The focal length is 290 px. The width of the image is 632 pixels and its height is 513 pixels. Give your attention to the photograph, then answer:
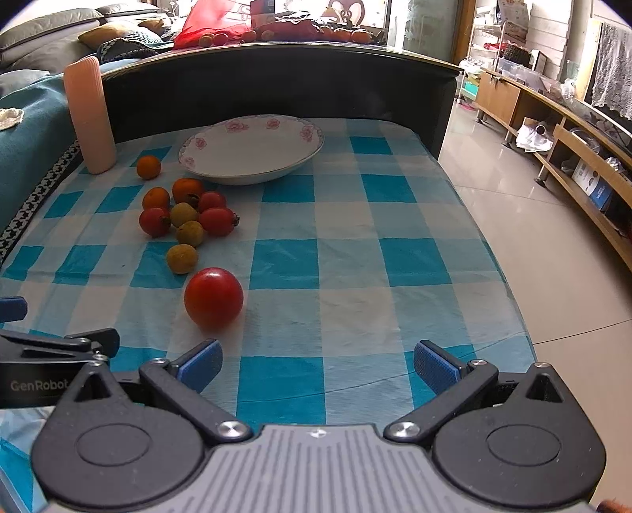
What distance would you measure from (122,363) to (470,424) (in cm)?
21.4

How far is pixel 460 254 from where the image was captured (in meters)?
0.251

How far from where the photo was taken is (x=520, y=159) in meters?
1.175

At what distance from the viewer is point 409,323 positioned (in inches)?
8.04

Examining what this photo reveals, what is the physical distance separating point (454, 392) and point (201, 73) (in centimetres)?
48.3

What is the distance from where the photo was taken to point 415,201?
301mm

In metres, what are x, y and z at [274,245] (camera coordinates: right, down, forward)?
(-0.037, -0.025, 0.254)

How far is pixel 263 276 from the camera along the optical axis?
0.758 feet

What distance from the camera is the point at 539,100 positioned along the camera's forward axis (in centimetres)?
100.2

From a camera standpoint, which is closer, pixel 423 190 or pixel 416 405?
pixel 416 405

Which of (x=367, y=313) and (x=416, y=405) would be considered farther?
(x=367, y=313)

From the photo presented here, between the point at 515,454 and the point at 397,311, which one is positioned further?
the point at 397,311

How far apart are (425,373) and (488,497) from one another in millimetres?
86

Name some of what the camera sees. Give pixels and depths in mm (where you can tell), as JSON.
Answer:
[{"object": "grey sofa", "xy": [43, 28]}, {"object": "window", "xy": [418, 19]}, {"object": "glossy tiled floor", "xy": [533, 220], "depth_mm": 814}, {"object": "dark curved panel", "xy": [276, 82], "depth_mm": 373}, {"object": "blue-and-white checked tablecloth", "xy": [355, 245], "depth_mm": 256}]

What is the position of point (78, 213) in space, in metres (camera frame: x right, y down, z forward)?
(-0.309, -0.079, 0.281)

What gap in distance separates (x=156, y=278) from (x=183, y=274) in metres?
0.026

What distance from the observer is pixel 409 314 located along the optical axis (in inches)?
8.23

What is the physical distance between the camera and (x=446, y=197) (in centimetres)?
31.2
